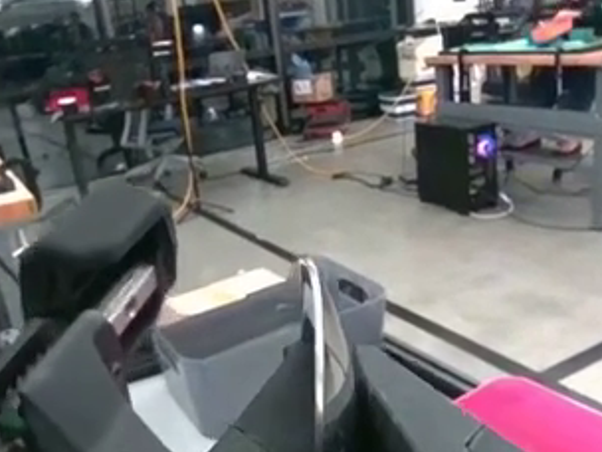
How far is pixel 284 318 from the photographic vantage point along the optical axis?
69.8cm

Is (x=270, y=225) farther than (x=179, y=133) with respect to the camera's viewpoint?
No

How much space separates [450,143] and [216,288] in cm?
290.2

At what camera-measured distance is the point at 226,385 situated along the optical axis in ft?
1.689

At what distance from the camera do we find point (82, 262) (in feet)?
0.564

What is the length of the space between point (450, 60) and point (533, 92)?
1.566ft

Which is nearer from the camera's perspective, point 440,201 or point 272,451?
point 272,451

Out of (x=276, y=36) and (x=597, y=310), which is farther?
(x=276, y=36)

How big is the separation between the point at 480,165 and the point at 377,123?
2.258m

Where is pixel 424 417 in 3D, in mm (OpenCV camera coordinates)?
(15, 23, 77)

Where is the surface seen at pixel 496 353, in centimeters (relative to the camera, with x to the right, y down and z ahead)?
(67.1, 44.0, 220.8)

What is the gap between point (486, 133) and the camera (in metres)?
3.477

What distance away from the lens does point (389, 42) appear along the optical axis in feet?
17.876

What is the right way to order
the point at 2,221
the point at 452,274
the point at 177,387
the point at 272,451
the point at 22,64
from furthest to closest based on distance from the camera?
the point at 22,64 > the point at 452,274 > the point at 2,221 > the point at 177,387 > the point at 272,451

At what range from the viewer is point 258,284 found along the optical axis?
32.98 inches

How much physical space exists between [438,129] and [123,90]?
75.26 inches

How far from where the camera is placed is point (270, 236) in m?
3.626

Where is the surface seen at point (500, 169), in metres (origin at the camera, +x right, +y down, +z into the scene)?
(1.099, -0.309, 3.611)

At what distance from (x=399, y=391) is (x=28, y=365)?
117 mm

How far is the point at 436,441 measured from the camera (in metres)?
0.071

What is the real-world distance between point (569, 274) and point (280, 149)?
290.3cm

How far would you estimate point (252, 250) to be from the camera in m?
3.418

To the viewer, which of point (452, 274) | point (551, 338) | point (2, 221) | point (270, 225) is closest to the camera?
point (2, 221)
